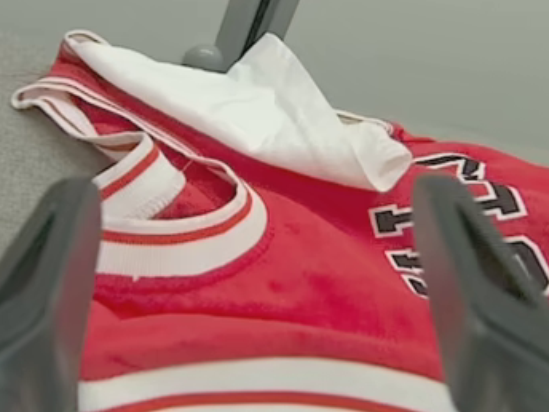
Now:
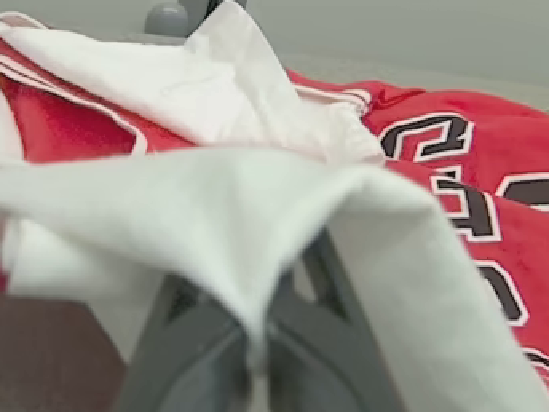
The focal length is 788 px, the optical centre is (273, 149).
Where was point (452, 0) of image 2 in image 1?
[474, 64]
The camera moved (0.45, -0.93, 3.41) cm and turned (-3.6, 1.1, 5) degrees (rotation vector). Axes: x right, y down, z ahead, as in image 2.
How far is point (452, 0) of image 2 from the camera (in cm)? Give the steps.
Match in image 1: (474, 64)
Lens distortion: small
Without the rotation = (474, 64) rotated by (3.6, -1.1, -5) degrees = (449, -3)
Shift in x = 449 - 452 = -3 px, too small to triangulate
Depth by eye ~ 80.0 cm
